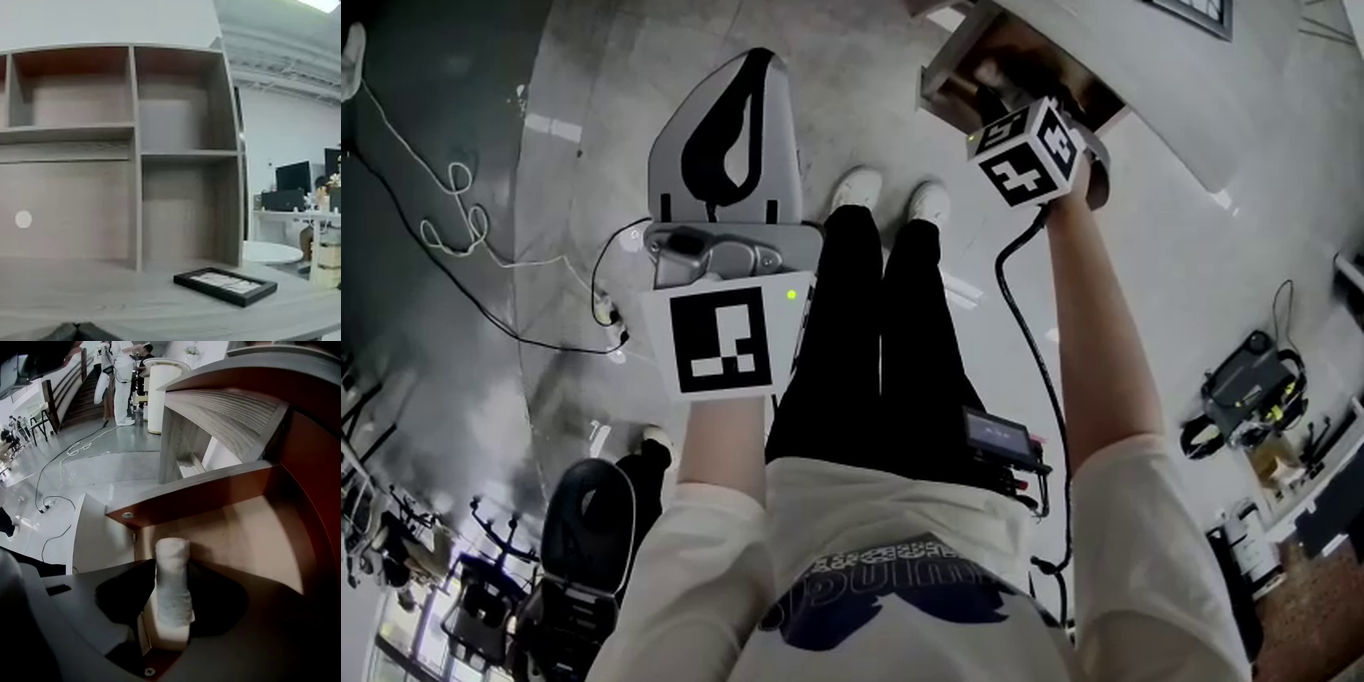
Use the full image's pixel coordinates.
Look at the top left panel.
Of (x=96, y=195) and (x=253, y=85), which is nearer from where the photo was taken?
(x=96, y=195)

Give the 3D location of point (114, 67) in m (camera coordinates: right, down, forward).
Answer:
(-0.144, -0.298, 0.668)

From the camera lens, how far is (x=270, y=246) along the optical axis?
1259 mm

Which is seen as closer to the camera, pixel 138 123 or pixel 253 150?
pixel 138 123

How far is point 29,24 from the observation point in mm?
642

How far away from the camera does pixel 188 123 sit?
74.9cm

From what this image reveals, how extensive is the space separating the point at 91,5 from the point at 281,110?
13.339 ft

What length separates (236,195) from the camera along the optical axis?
25.12 inches

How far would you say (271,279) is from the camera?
48.9cm

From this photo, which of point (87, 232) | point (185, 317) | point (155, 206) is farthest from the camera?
point (155, 206)

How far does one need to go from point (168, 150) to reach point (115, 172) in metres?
0.170

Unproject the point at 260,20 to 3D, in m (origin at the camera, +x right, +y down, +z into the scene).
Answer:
(1.101, -1.661, 2.689)

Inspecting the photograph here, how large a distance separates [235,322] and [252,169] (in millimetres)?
3745

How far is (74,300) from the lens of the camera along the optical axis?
316 millimetres

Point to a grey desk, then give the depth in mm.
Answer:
[21,295], 298 mm

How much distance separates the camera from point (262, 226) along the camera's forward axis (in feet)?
12.374

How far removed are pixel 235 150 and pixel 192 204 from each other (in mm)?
190

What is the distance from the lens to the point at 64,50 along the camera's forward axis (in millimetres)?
545
